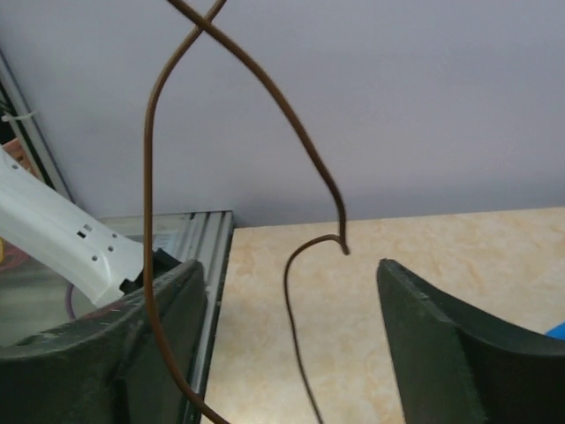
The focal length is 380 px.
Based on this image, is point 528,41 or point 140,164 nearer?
point 528,41

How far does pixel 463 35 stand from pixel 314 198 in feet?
1.165

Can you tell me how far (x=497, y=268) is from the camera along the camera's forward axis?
55.7cm

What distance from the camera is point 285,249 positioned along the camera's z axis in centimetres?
64.0

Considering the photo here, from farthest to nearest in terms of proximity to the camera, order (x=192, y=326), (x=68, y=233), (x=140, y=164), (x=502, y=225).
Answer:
(x=140, y=164)
(x=502, y=225)
(x=68, y=233)
(x=192, y=326)

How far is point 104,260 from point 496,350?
385 mm

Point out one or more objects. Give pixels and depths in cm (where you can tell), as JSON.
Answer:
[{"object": "hanging brown cable", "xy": [148, 133]}, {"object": "pale grey wall", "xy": [476, 88], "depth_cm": 59.2}]

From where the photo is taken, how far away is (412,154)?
0.660 m

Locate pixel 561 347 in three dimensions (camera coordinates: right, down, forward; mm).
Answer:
(49, 24, 63)

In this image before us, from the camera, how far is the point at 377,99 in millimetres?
607

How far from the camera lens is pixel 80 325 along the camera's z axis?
8.6 centimetres

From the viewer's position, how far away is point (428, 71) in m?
0.581

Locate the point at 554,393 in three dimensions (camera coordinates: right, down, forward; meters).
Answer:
(0.037, 0.024, 0.049)

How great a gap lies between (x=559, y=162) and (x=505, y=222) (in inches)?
6.25

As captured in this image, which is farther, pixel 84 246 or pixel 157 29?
pixel 157 29

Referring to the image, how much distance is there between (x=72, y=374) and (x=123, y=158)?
67.4 centimetres

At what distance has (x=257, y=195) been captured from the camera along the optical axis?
71.9 cm

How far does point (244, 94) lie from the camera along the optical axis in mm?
609
